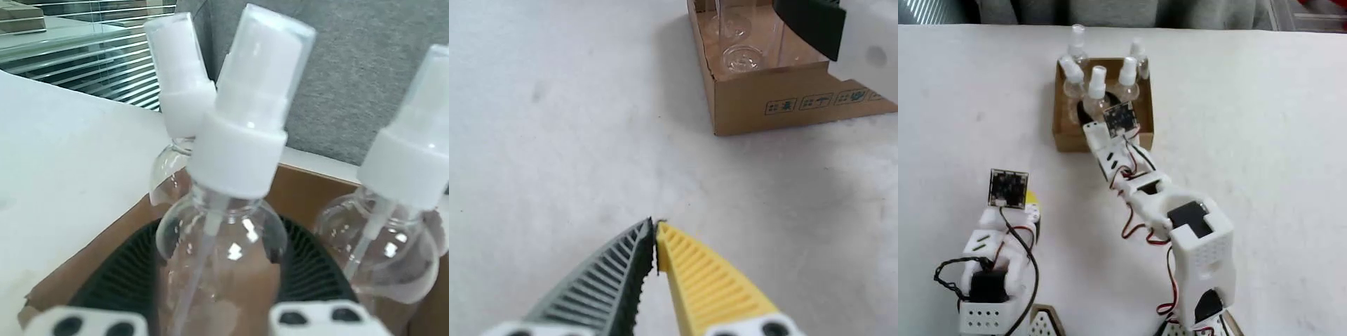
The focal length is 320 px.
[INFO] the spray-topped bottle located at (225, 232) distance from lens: 0.096 metres
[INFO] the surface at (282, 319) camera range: 0.074 metres
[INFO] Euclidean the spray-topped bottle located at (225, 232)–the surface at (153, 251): 0.026 metres
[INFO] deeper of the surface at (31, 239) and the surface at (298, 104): The surface at (298, 104)
